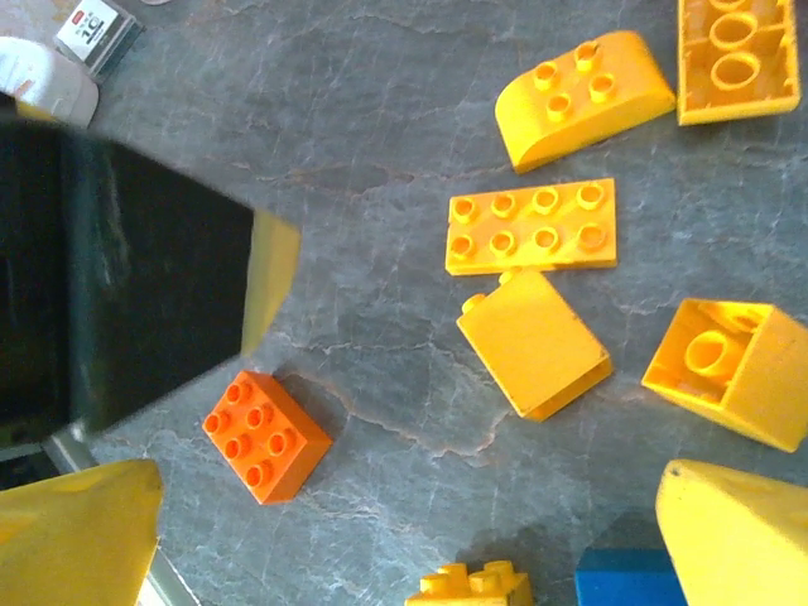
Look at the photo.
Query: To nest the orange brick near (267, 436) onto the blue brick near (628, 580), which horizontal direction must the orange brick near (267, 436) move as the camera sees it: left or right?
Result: right
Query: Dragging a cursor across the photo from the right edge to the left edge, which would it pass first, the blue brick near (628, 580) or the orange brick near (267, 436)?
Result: the blue brick
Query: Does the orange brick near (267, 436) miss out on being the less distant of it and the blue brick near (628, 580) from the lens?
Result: yes
